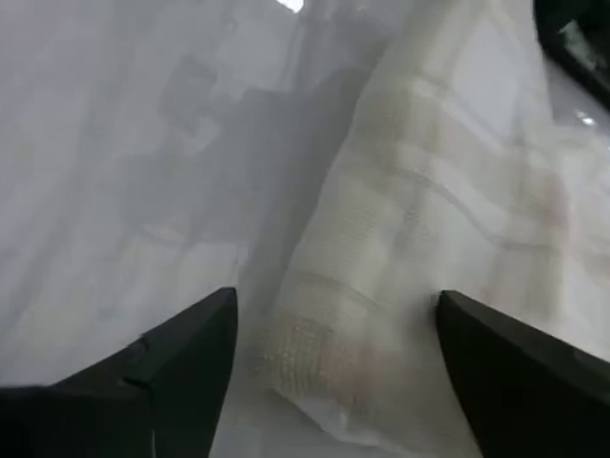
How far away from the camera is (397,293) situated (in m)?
0.108

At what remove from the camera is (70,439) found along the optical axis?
3.8 cm

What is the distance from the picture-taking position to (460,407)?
0.100 meters

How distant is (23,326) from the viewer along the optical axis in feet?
0.308

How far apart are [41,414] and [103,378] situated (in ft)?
0.084

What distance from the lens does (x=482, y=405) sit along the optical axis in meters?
0.084

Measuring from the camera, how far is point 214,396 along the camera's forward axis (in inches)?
3.33

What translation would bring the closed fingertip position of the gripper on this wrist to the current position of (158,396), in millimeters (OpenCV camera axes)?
(-30, 4, -52)

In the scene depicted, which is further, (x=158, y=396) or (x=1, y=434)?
(x=158, y=396)

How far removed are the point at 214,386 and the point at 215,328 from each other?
12mm

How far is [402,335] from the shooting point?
105 millimetres

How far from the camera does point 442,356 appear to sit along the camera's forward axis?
0.101m

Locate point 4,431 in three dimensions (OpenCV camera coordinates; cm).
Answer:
(-2.6, 1.7, 3.5)

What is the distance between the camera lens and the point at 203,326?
79 millimetres

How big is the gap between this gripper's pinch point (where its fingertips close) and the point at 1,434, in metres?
0.082

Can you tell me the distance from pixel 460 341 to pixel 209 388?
55mm

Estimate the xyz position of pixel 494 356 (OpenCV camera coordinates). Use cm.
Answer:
(3.7, 2.5, 7.9)

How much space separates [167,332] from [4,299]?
1.88 inches

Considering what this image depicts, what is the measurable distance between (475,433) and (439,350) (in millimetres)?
22

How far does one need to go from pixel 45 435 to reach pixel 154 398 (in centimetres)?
2.2

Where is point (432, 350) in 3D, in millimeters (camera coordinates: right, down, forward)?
(33, 31, 107)
